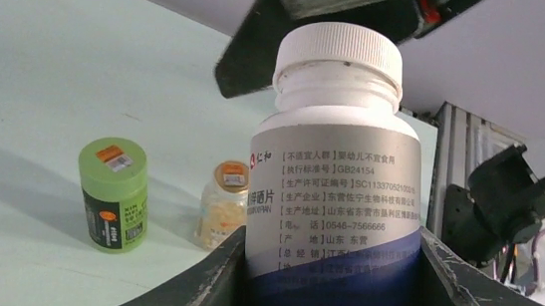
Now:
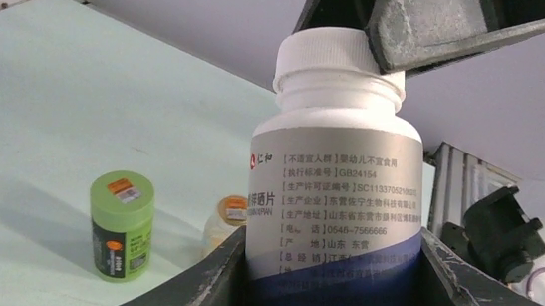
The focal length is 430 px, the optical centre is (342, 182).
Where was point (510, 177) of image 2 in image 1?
[515, 137]
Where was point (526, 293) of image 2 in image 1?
[531, 255]
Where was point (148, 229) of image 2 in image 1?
[143, 198]
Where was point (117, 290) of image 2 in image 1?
[114, 261]
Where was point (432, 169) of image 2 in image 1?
[435, 130]
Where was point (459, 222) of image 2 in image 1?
[464, 184]
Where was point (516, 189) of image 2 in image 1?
[524, 148]
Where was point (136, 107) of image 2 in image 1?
[125, 71]
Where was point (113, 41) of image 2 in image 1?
[97, 1]
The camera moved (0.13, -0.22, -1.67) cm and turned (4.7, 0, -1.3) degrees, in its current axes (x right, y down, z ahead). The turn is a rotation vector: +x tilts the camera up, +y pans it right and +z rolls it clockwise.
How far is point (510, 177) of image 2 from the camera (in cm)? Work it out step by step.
Same point in image 1: (515, 137)
Lens distortion: small
With the camera's turn undone = (515, 137) rotated by (-4.7, 0, 1.3) degrees = (515, 176)
Disparity in x = 515 − 510 = 5 px, too small to triangulate
Depth ≈ 80.2 cm
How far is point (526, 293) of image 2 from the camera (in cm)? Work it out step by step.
Same point in image 1: (531, 255)
Lens distortion: small
With the camera's turn undone = (531, 255) rotated by (-4.7, 0, 1.3) degrees = (532, 296)
Disparity in x = 532 − 526 = 6 px, too small to triangulate
Depth ≈ 59.1 cm
